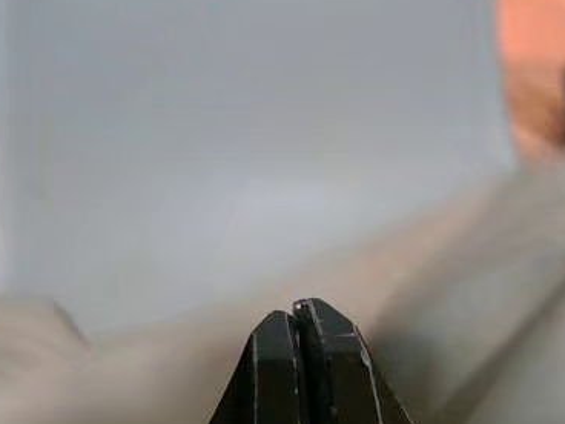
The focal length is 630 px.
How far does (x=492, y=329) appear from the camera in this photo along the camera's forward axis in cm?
9.4

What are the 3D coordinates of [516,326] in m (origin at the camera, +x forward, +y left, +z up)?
(0.092, -0.034, -0.017)

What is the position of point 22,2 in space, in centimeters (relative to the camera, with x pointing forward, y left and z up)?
(36.6, 15.2, 12.3)

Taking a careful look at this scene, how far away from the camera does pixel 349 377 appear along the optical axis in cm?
8.0

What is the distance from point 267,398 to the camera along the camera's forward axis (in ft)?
0.250

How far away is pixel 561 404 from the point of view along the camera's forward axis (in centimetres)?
7.8

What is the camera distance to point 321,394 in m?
0.078

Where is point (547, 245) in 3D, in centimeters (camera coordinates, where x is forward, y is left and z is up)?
(10.3, -4.3, -0.5)

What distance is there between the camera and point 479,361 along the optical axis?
90 millimetres

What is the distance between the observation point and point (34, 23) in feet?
1.222

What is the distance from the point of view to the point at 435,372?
9.3cm

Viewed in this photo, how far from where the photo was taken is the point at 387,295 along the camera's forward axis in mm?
116
